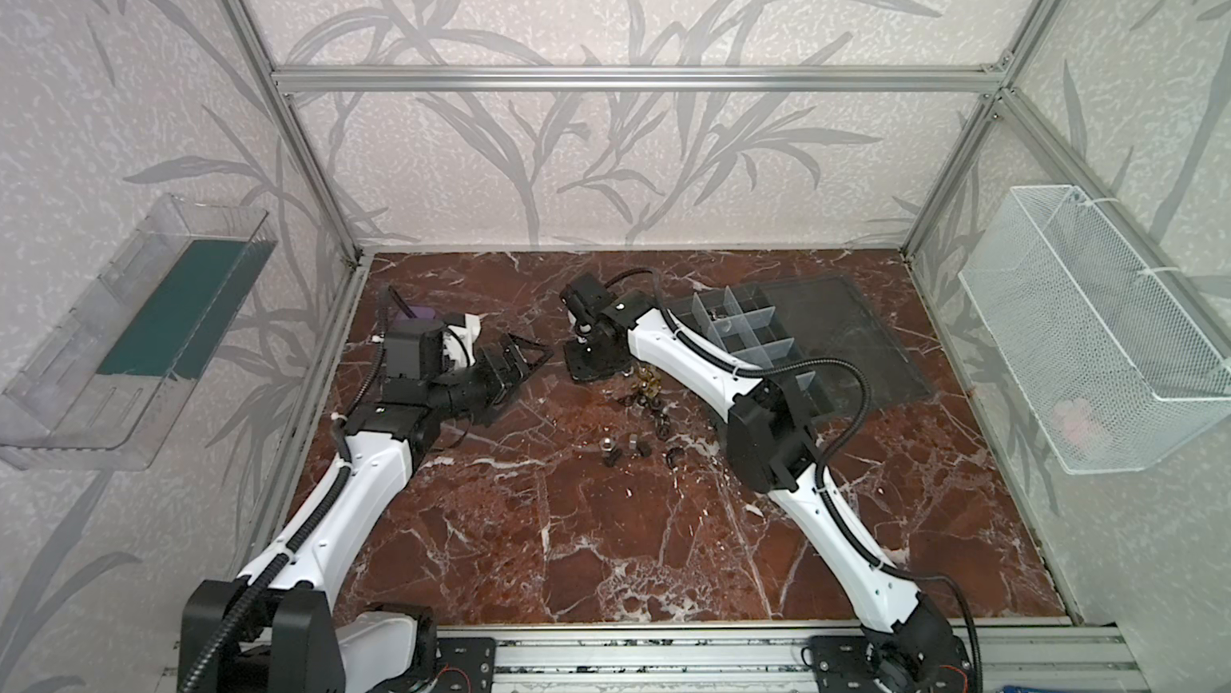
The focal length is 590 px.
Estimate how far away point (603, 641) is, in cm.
78.5
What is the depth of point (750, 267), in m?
1.220
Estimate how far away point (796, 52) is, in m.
0.962
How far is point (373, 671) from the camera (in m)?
0.563
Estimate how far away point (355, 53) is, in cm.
95.2
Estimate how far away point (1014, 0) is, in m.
0.894
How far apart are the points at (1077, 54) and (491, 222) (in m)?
1.019
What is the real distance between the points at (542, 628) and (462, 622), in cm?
10.8
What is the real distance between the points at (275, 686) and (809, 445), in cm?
54.9
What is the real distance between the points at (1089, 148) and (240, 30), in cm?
124.9
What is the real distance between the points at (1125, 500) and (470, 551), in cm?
89.1
